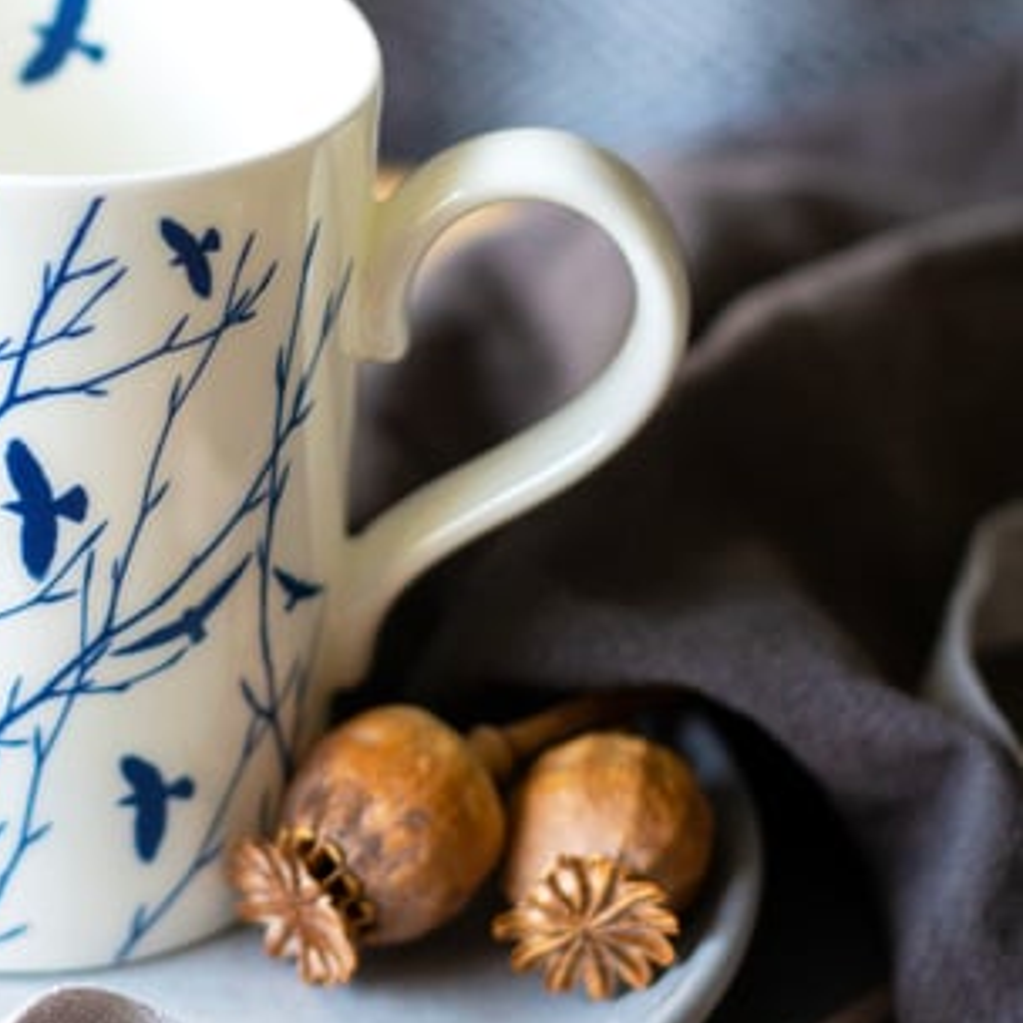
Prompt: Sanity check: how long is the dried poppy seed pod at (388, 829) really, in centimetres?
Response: 5 centimetres

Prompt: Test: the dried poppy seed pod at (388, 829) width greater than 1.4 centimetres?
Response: yes

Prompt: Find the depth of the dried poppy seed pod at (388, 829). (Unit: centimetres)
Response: 52 centimetres

